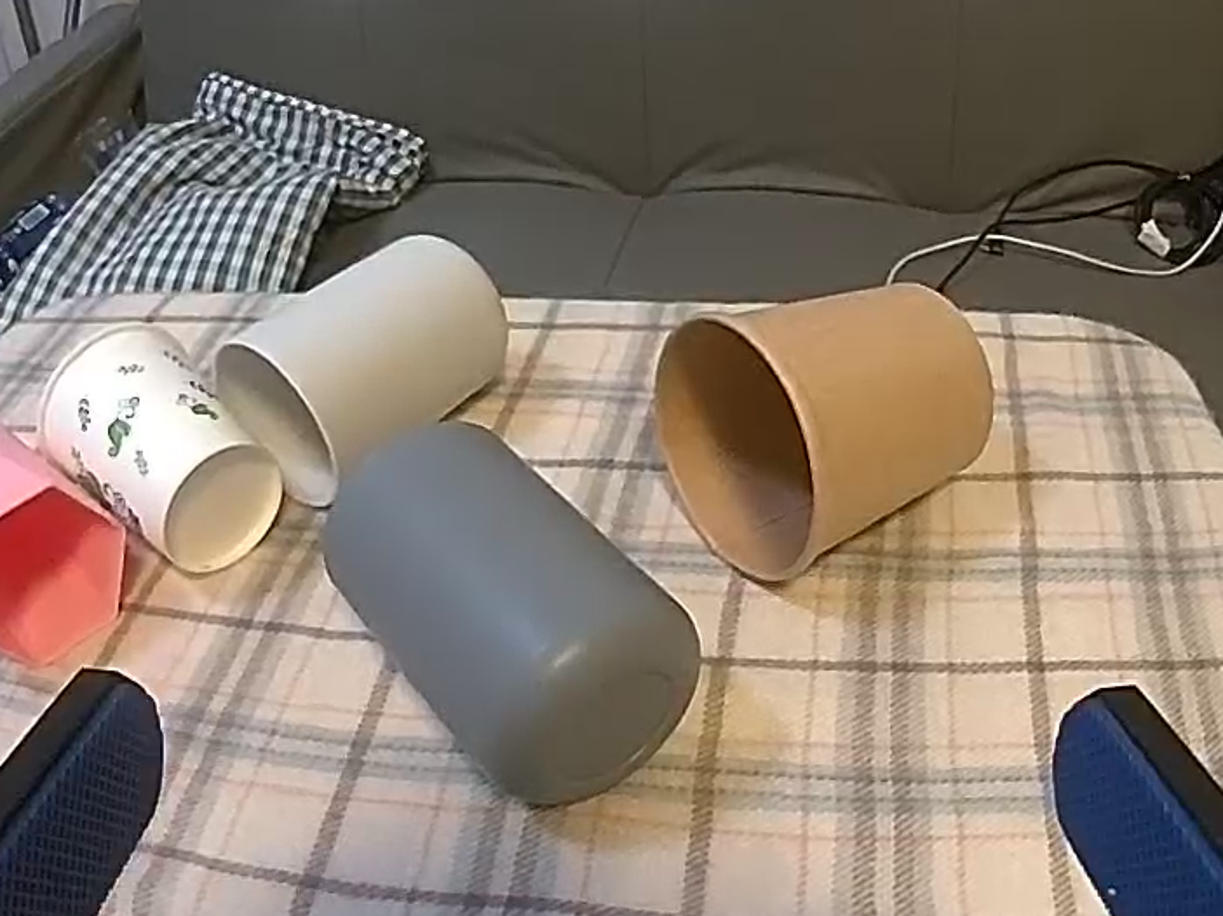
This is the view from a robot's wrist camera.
Question: How wide must the gripper open to fit around the brown cup @ (824, 424), in cm? Just the number.
Answer: 7.9

Question: Of the white printed cup @ (154, 446) and the grey cup @ (511, 608), which sits deeper in the scene?
Answer: white printed cup

Question: What does the brown cup @ (824, 424) measure lengthwise, in cm? Just the number.
Answer: 11.8

Question: Next: the plain white cup @ (366, 363) or the pink faceted cup @ (14, 547), which is closer to the camera?
Answer: pink faceted cup

